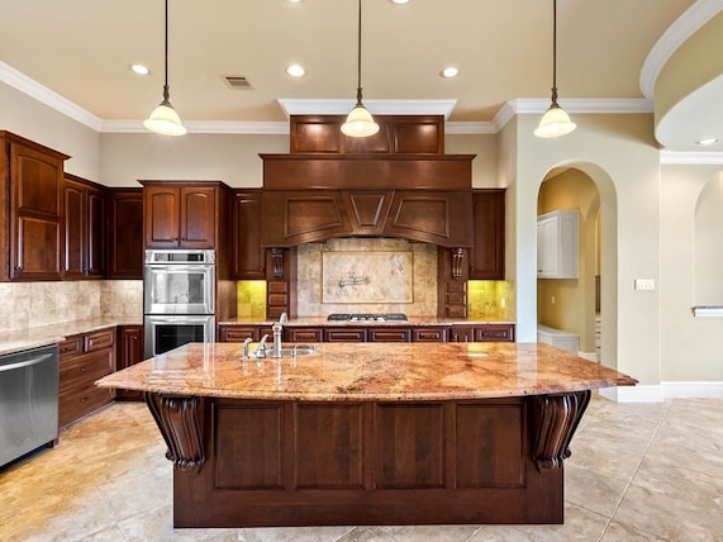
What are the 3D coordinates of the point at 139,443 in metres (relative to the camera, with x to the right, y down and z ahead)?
(-1.92, 1.50, 3.51)

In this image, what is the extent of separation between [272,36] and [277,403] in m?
2.90

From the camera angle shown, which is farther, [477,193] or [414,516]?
[477,193]

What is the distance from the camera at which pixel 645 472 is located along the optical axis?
9.61 ft

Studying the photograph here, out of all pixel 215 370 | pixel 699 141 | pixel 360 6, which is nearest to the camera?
pixel 215 370

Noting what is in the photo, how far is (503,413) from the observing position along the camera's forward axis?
2.29 metres

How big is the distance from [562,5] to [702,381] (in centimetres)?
449

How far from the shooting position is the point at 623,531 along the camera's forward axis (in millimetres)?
2275

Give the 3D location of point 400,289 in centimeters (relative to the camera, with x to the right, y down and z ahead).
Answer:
(50, 24, 512)

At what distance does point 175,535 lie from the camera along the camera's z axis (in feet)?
7.42

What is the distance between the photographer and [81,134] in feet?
15.9

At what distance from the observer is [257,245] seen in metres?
4.95

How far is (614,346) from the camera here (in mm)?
4505

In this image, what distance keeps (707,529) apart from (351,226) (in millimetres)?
3706

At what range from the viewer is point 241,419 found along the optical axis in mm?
2276

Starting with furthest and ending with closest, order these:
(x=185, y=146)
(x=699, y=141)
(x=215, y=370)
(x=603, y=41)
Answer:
(x=185, y=146), (x=699, y=141), (x=603, y=41), (x=215, y=370)

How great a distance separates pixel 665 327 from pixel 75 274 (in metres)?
6.70

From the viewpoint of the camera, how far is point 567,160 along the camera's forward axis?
14.7ft

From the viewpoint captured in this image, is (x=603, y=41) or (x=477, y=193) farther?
(x=477, y=193)

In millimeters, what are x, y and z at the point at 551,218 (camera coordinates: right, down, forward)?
(2798, -773, 5854)

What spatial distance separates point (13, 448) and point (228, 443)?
203cm

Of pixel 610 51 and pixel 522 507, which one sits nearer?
pixel 522 507

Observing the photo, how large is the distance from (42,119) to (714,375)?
318 inches
